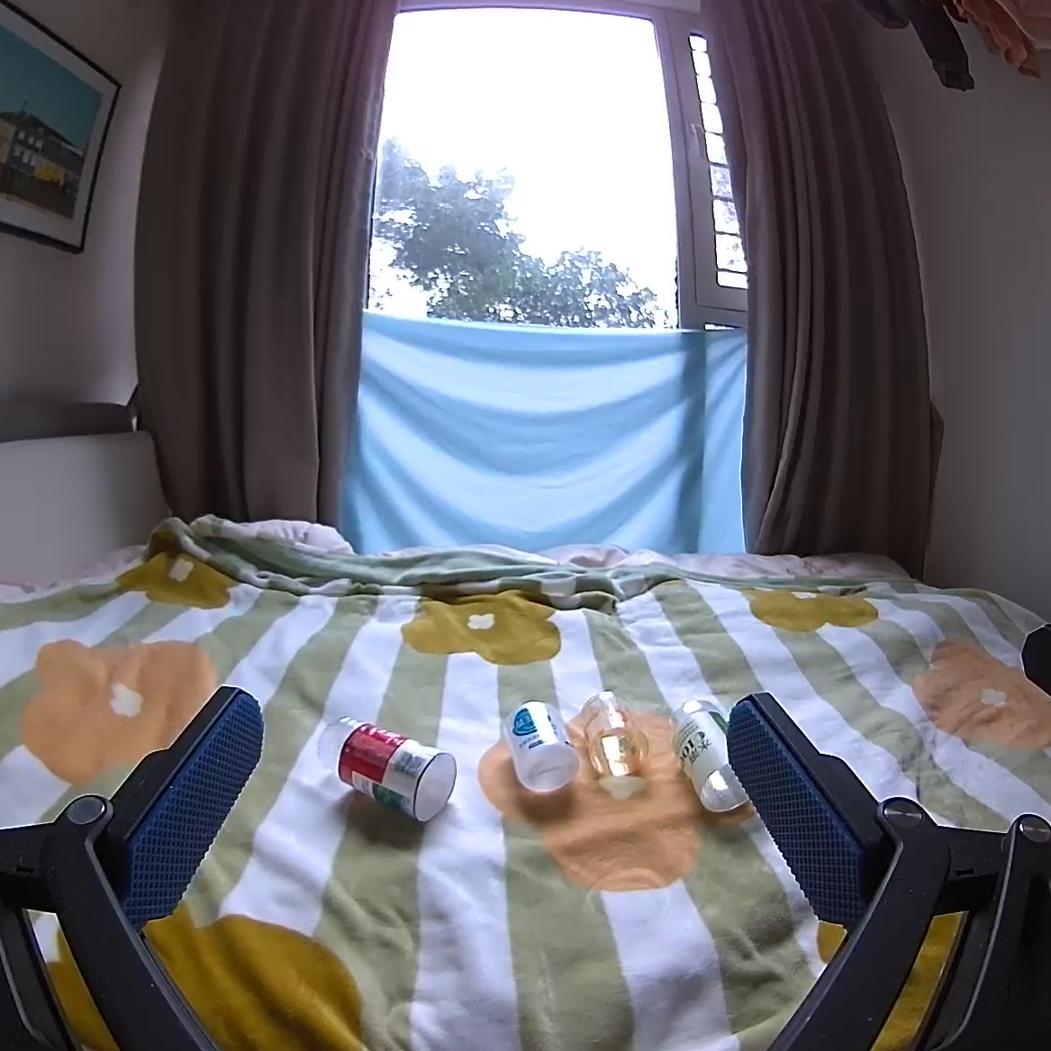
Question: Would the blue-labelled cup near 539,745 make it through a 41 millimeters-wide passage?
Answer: nope

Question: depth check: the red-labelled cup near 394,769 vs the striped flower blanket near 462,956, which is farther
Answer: the red-labelled cup

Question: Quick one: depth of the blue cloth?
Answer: 1429 millimeters

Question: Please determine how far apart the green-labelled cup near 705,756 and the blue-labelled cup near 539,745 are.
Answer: 154 millimeters

